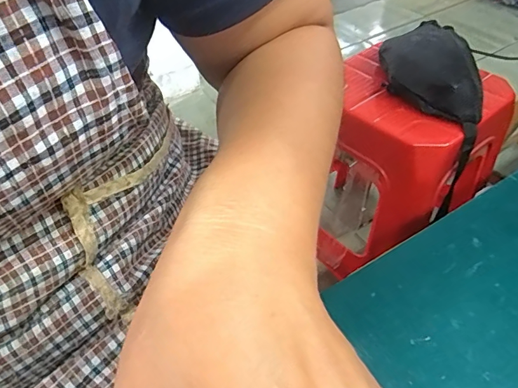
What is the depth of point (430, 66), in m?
0.671
